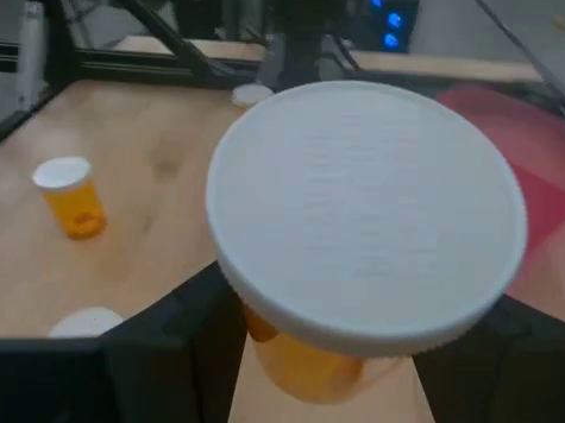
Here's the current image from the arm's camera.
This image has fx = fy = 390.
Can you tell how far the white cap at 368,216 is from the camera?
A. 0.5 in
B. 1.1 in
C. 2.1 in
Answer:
C
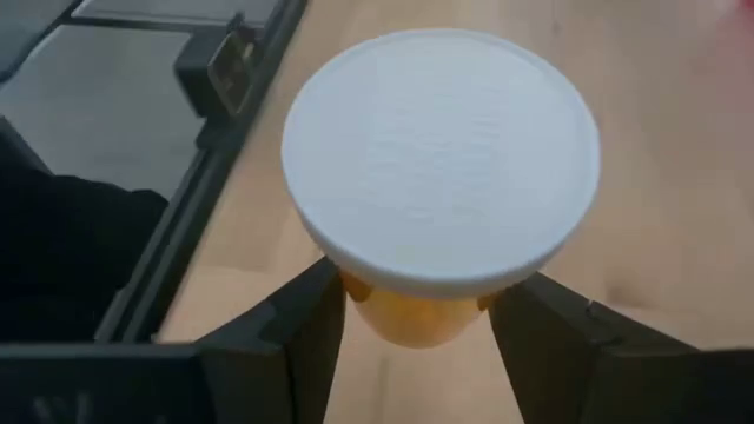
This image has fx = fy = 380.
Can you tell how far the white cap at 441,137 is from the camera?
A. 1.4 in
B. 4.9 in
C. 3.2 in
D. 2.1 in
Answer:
D
